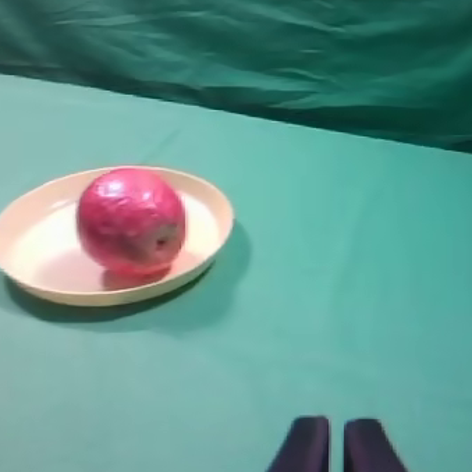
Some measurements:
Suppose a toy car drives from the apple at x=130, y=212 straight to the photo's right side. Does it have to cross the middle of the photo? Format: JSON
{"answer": "yes"}
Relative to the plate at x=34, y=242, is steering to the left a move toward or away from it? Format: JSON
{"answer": "toward"}
